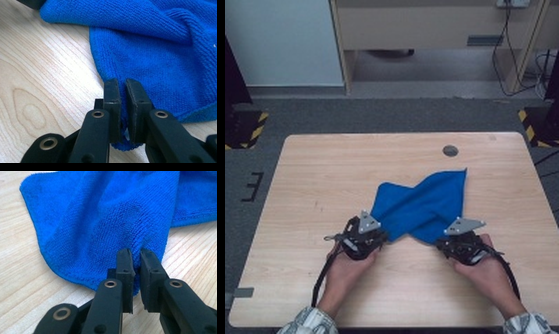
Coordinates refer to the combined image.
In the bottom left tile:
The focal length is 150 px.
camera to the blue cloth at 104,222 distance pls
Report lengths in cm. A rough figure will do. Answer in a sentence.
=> Relative to the camera, the blue cloth at 104,222 sits at a depth of 11 centimetres.
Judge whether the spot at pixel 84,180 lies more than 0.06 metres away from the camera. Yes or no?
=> yes
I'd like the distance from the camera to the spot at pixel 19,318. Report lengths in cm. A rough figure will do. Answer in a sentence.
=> The spot at pixel 19,318 has a depth from the camera of 11 centimetres.
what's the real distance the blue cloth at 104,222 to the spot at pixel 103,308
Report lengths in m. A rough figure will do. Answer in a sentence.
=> A string stretched from the blue cloth at 104,222 to the spot at pixel 103,308 would measure 0.07 metres.
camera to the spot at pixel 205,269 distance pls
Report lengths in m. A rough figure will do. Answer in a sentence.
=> From the lens, the spot at pixel 205,269 is about 0.12 metres away.
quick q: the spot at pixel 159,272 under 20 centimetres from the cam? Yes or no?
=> yes
